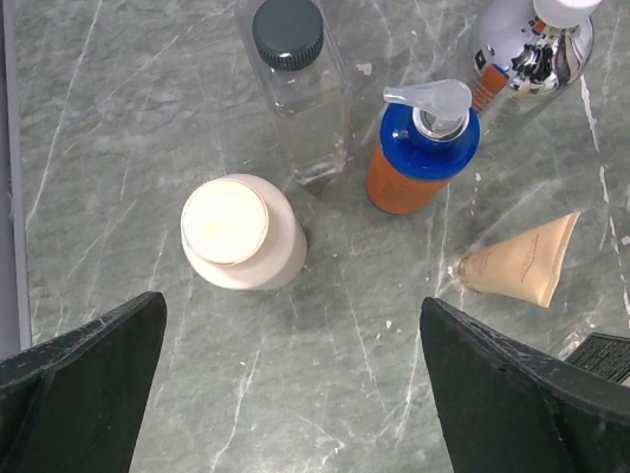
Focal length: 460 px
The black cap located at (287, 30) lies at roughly 22.6 cm from the camera.
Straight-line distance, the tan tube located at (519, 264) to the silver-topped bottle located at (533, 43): 12.8 cm.
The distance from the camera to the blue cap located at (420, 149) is 25.7 cm.
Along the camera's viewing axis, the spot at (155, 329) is 13.8 cm out.
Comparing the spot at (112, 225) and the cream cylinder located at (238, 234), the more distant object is the spot at (112, 225).
